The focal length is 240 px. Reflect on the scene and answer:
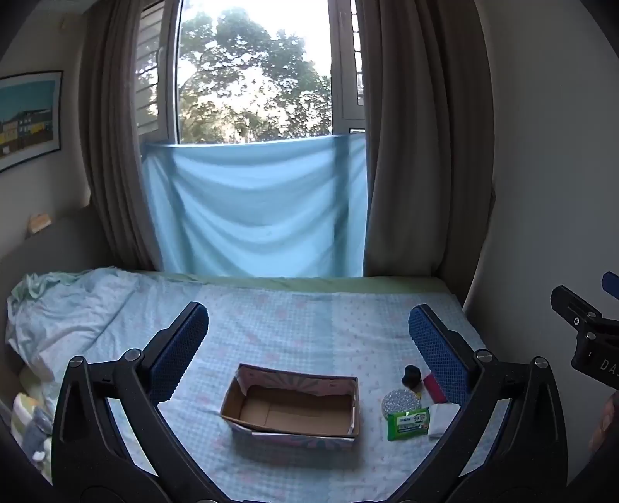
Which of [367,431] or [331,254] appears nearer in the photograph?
[367,431]

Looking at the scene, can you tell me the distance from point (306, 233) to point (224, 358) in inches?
29.58

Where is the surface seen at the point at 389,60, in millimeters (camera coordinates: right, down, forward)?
(299, -673, 683)

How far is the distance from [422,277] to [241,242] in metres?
0.953

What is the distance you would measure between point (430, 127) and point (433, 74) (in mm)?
230

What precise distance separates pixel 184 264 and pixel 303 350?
103.5 centimetres

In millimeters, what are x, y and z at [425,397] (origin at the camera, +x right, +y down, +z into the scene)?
(326, 451, 504)

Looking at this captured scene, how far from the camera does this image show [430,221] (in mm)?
909

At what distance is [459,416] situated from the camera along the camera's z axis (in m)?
0.040

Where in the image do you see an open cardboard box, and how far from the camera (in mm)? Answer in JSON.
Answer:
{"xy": [292, 410], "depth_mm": 518}

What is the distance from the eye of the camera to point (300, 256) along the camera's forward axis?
1296mm

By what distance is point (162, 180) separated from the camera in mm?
1155

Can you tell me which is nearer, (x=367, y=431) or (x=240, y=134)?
(x=367, y=431)

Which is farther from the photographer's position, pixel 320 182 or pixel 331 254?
pixel 331 254

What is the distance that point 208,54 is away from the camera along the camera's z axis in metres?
0.911

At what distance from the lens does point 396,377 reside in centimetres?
59.2

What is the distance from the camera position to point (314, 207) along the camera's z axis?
3.893ft

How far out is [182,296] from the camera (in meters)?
0.962
